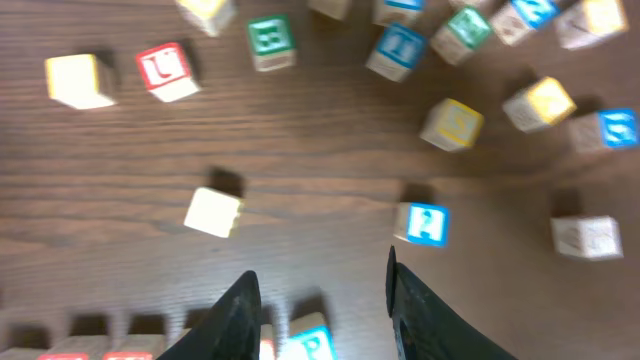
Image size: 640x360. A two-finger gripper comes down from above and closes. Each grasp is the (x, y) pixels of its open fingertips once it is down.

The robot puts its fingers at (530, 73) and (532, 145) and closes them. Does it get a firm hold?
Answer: Yes

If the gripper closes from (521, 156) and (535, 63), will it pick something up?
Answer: Yes

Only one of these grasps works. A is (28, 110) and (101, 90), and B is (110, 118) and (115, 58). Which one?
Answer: B

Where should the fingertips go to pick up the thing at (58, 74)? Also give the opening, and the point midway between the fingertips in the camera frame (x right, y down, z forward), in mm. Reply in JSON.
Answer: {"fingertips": [[57, 102], [129, 84]], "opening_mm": 55, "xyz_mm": [-175, -67, 253]}

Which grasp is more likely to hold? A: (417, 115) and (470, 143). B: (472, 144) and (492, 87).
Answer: A

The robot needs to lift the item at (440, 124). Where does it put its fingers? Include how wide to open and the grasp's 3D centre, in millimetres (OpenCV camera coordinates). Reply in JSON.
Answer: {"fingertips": [[437, 89], [451, 170]], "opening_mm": 70, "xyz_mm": [110, -42, 278]}

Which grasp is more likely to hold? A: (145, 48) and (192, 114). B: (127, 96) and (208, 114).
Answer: A

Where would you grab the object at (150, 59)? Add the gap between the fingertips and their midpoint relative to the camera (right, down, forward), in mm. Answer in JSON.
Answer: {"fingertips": [[141, 90], [206, 66]], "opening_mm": 54, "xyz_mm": [-114, -80, 259]}

